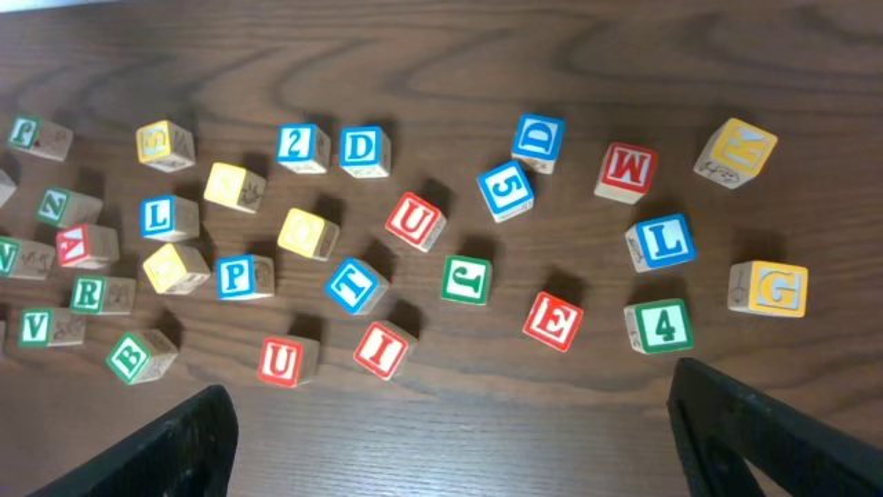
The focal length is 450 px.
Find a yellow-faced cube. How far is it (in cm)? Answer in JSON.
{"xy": [235, 188], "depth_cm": 34.4}
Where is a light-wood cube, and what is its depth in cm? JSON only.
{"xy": [175, 268], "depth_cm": 34.4}
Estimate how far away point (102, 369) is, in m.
0.378
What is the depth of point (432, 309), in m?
0.333
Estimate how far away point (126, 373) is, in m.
0.339
